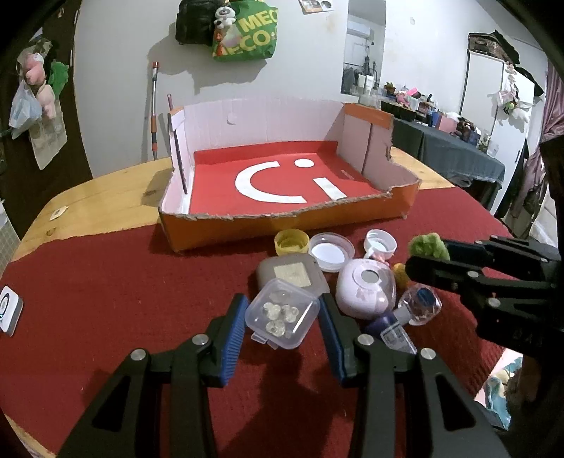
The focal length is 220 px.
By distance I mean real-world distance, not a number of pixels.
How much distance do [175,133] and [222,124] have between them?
0.348 feet

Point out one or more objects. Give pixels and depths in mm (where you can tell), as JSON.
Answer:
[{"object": "grey square case", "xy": [291, 271], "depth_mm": 155}, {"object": "open orange cardboard box", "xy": [282, 222], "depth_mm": 183}, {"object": "dark blue bottle", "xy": [391, 328], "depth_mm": 114}, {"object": "red cloth", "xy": [106, 299], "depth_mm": 142}, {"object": "small clear plastic case", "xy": [282, 313]}, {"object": "green ball", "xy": [427, 247], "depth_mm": 119}]

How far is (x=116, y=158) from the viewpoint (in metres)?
1.033

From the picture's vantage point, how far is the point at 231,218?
0.159 m

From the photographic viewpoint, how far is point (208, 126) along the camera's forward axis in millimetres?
289

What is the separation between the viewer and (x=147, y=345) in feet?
0.397

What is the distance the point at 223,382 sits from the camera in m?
0.065

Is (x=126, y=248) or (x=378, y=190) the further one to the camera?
(x=378, y=190)

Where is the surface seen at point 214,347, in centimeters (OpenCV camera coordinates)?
(-2.7, 4.0, 7.4)

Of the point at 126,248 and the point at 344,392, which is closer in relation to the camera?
the point at 344,392

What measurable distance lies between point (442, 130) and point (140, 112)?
200.5cm

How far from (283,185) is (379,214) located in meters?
0.131

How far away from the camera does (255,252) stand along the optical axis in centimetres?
19.3

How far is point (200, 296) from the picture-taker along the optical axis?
15.6 centimetres

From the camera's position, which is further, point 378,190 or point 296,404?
point 378,190

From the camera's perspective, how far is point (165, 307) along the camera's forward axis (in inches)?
5.75

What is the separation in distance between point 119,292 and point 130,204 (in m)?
0.170

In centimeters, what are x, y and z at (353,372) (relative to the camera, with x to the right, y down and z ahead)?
(2.6, 4.6, 6.5)
